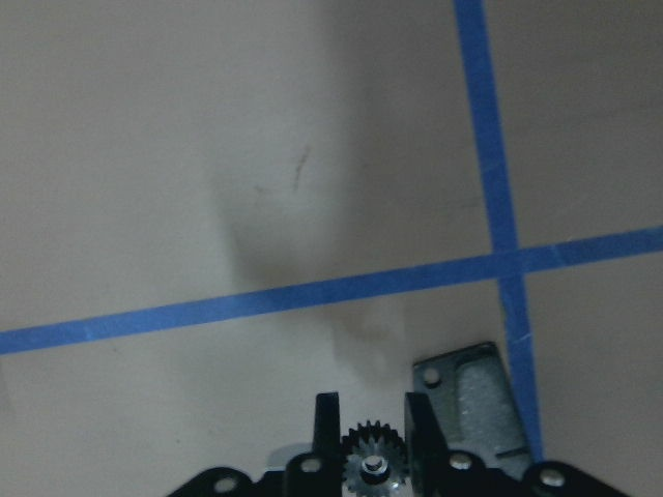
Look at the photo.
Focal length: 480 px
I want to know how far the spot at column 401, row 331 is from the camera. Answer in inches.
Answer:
It's about 7.5 in away.
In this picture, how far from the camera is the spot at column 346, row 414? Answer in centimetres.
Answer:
Depth: 19.8 cm.
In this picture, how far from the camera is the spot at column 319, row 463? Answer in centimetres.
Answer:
Around 11.3 cm.
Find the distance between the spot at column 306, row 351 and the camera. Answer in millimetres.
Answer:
I'd estimate 191 mm.
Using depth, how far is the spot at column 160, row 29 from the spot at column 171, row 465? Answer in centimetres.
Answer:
It's about 17.1 cm.
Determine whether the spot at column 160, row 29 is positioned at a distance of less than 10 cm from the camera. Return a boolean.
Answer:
false
